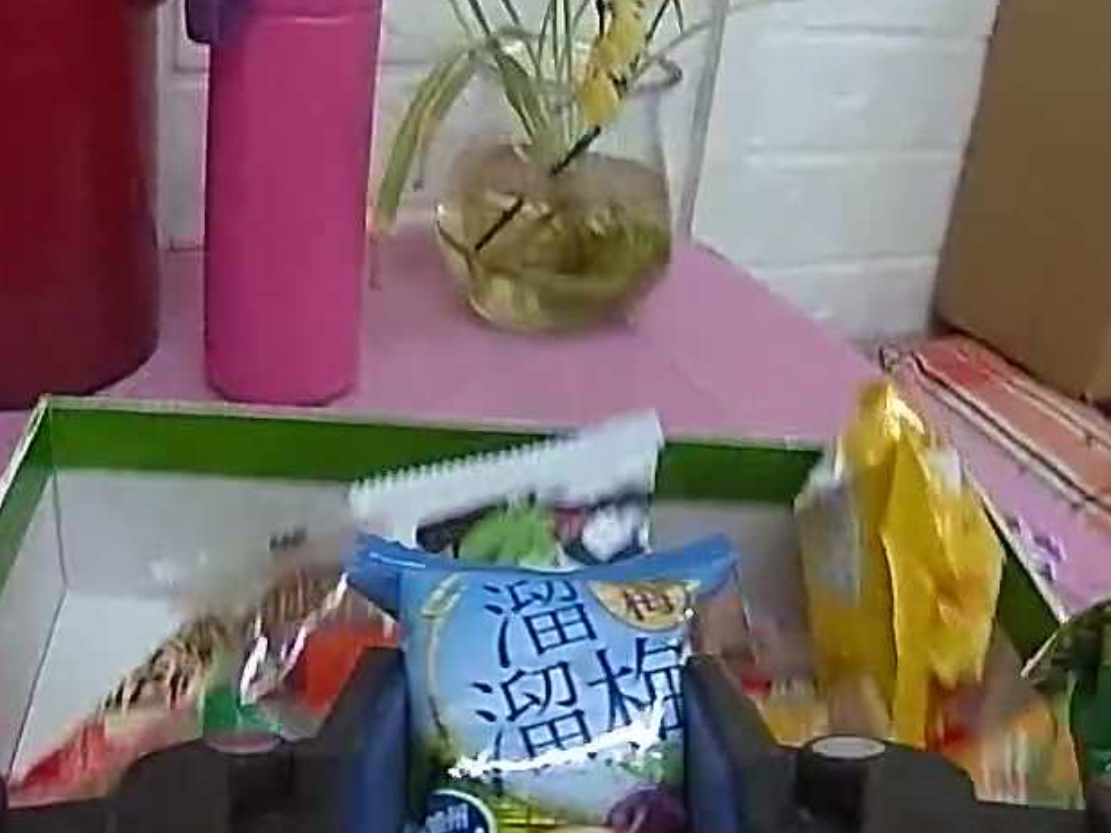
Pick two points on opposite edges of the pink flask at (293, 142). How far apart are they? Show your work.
Actual size ~ 6.1 cm
Endpoints: (206, 137), (371, 148)
Apparent size = sqrt((371 - 206)**2 + (148 - 137)**2) = 165 px
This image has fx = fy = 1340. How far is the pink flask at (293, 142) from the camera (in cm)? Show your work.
Distance = focal length * actual size / apparent size = 1340 * 6.1 / 165 = 49.5 cm
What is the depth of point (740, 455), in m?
0.396
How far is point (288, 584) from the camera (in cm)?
30.0
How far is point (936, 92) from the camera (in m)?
0.811
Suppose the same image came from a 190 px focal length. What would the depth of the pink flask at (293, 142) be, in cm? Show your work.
Distance = focal length * actual size / apparent size = 190 * 6.1 / 165 = 7.0 cm
